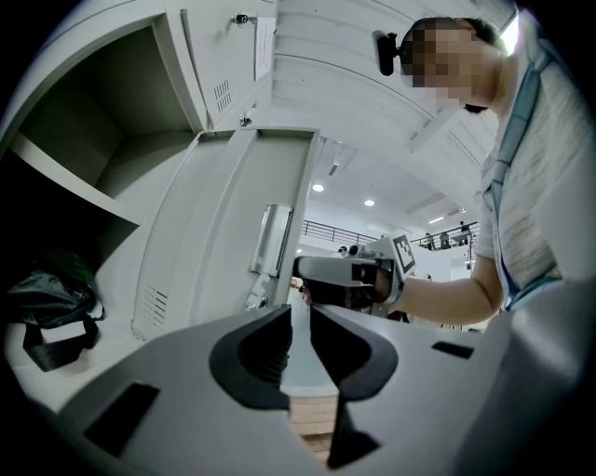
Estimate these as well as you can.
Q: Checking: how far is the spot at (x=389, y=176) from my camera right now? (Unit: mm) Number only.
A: 4120
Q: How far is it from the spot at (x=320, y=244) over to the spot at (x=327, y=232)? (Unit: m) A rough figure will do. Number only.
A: 0.60
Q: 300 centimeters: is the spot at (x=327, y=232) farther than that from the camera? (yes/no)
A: Yes
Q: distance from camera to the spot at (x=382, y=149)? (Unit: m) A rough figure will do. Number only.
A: 1.35
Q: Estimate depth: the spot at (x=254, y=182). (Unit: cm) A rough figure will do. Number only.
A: 19
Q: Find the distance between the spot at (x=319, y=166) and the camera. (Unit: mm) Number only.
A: 4612
